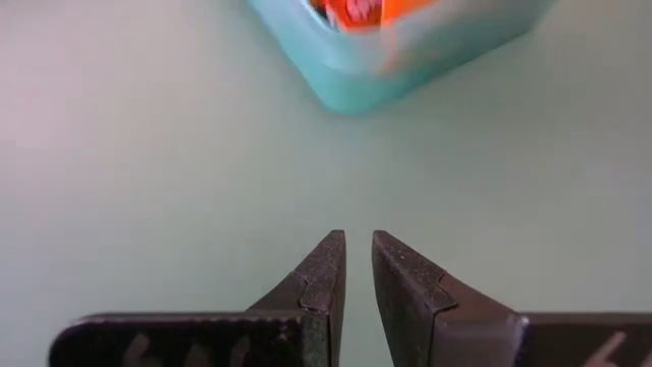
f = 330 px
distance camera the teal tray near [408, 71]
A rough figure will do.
7 inches.
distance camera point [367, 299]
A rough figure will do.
6 inches.
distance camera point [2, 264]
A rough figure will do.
6 inches.
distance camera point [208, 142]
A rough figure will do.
7 inches.
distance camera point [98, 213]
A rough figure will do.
7 inches.
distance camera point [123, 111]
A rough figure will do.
7 inches.
